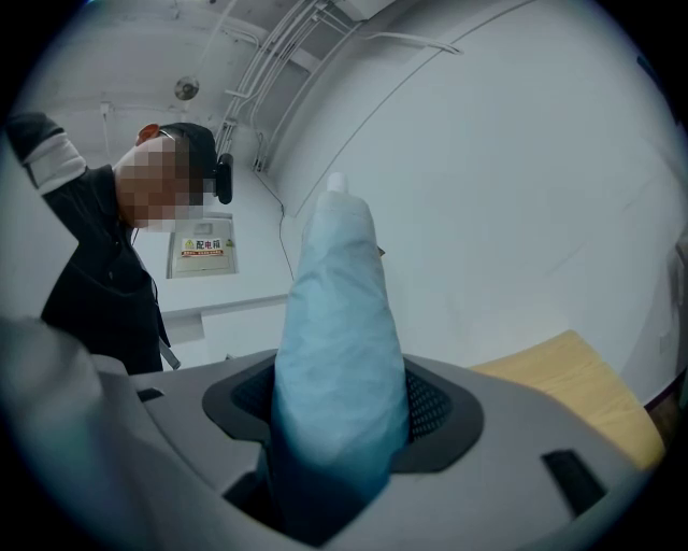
### Does the surface at (441, 201) appear deeper in the image than the surface at (228, 341)? Write 1 for yes and 0 for no.
0

### Estimate the camera's range to the surface at (237, 209). (in mm) Digits only.
1165

### distance camera the surface at (478, 339)
(in mm) Digits only.
500

### how far apart the surface at (237, 209) and the surface at (478, 339)
(in mm) Digits only.
1755

### What distance separates the surface at (473, 201) from the camera? (in mm) Digits only.
482

### The surface at (461, 351): less than 1000 mm from camera? Write 1 for yes and 0 for no.
1

### What's the depth to the surface at (264, 189)? (in mm) Digits only.
1452

